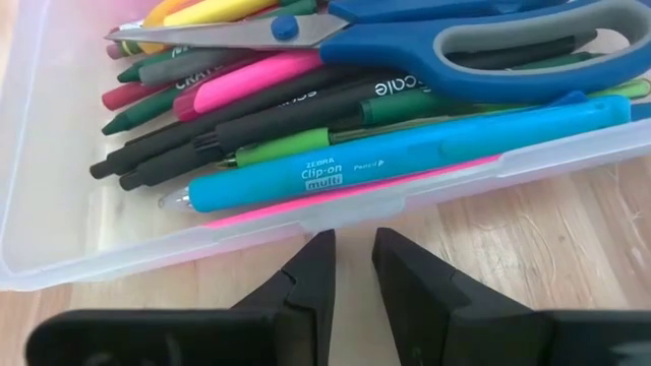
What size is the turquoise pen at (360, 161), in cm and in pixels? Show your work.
Real size ~ 15.2 cm
Opposite edges: (161, 203), (630, 105)
Size in pixels = sqrt((630 - 161)**2 + (203 - 105)**2) = 479 px
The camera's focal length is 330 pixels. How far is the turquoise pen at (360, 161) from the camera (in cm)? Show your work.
Depth = focal length * real size / size in pixels = 330 * 15.2 / 479 = 10.5 cm
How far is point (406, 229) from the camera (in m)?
0.12
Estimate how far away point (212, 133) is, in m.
0.12
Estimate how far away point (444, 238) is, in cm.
11.2
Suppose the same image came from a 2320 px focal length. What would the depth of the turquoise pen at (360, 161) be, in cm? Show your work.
Depth = focal length * real size / size in pixels = 2320 * 15.2 / 479 = 73.6 cm
